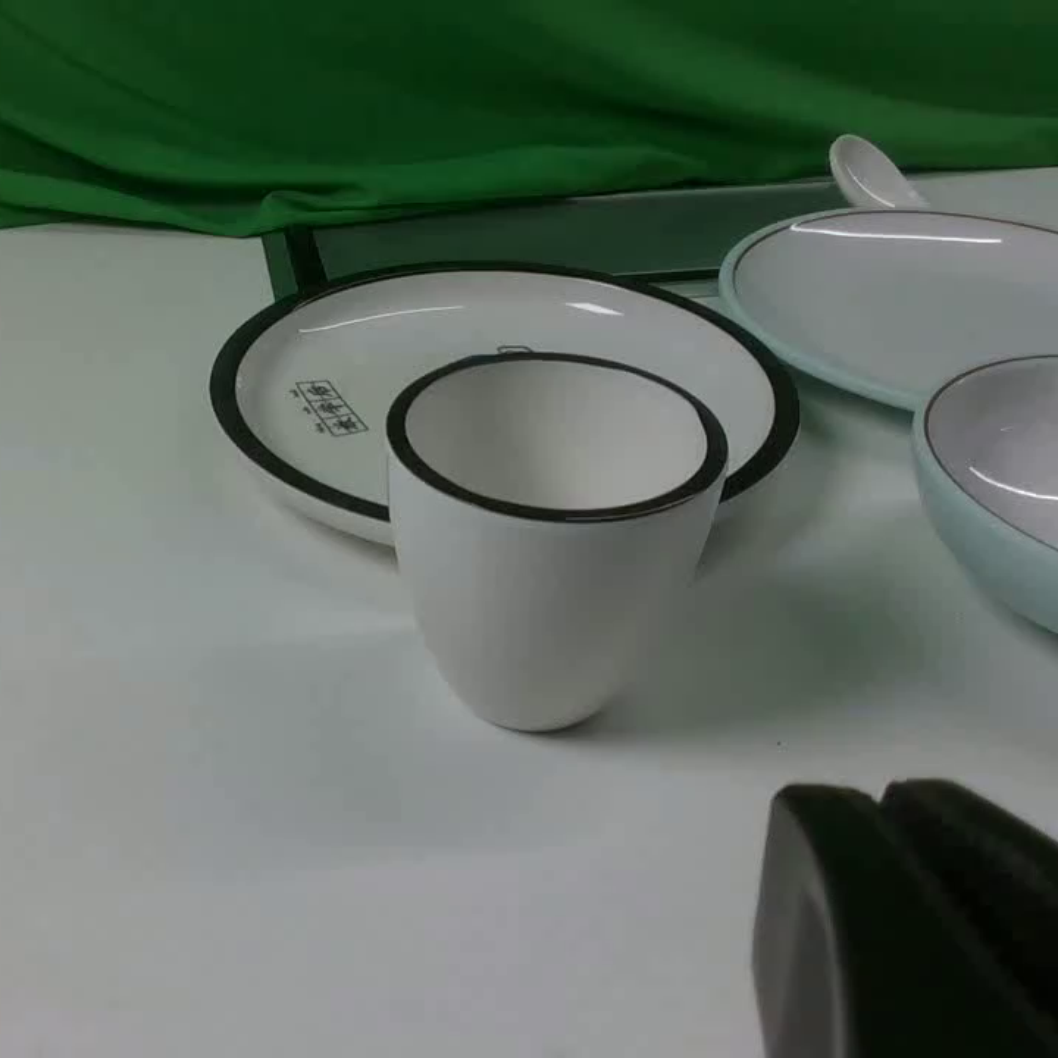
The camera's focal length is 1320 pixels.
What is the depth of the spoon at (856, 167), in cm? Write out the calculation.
Physical size ≈ 4.0 cm
Opposite edges: (833, 144), (896, 207)
Apparent size = √((896 − 833)² + (207 − 144)²) = 89 px
Distance from the camera = focal length × physical size / apparent size = 1320 × 4.0 / 89 = 59.3 cm
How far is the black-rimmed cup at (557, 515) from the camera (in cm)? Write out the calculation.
Physical size ≈ 9.2 cm
Opposite edges: (554, 352), (563, 727)
Apparent size = √((563 − 554)² + (727 − 352)²) = 375 px
Distance from the camera = focal length × physical size / apparent size = 1320 × 9.2 / 375 = 32.4 cm
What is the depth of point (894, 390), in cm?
43.6
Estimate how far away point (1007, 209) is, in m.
0.622
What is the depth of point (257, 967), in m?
0.270
